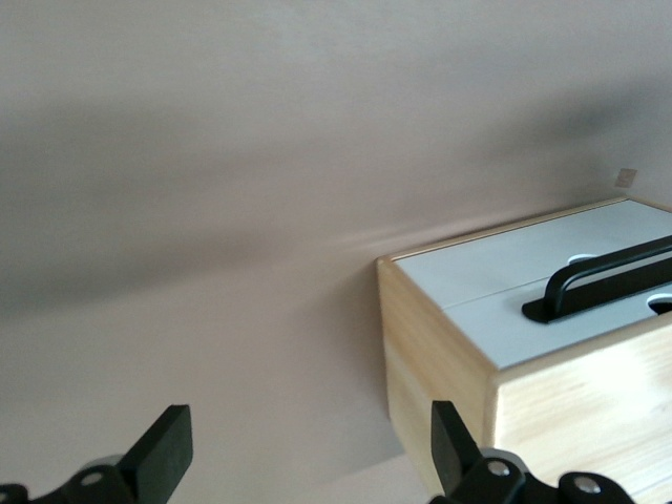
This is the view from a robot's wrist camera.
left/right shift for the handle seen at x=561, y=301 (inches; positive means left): -7.0
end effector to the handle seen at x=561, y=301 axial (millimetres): 142
